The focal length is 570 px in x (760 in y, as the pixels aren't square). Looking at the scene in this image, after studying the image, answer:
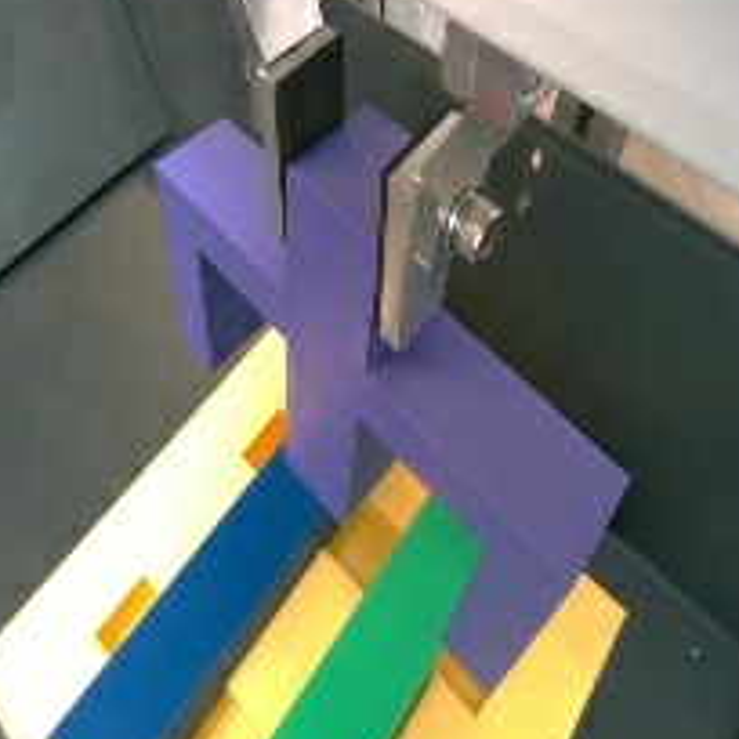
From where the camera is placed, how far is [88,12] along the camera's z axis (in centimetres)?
46.6

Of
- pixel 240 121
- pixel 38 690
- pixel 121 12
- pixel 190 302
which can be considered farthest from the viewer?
pixel 121 12

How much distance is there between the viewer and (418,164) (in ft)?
0.376

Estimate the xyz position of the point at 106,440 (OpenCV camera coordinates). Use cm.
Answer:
(-18.1, 3.7, 37.5)

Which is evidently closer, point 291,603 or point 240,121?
point 291,603

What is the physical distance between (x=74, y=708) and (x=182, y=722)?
0.046 m

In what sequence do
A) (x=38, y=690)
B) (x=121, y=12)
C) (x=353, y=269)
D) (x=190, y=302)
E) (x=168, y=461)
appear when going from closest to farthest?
(x=353, y=269) → (x=190, y=302) → (x=38, y=690) → (x=168, y=461) → (x=121, y=12)

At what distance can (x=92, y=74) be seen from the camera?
0.468 metres

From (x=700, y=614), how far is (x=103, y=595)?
0.337m

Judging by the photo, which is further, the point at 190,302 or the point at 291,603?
the point at 291,603

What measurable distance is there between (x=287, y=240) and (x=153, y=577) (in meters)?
0.189

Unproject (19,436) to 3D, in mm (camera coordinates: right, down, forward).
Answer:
(-243, 35, 372)

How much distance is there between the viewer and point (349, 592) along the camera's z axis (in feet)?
0.933

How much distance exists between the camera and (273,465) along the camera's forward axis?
28.3 cm

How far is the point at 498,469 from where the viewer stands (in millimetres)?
146

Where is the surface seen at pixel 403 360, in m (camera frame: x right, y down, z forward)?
(0.009, -0.002, 0.160)

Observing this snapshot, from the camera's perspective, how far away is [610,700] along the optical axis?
321 mm

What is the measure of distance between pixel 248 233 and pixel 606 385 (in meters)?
0.234

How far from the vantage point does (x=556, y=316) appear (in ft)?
1.102

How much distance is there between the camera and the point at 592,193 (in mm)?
294

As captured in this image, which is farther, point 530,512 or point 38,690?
point 38,690

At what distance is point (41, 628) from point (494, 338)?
287mm

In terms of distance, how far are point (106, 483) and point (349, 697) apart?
212mm
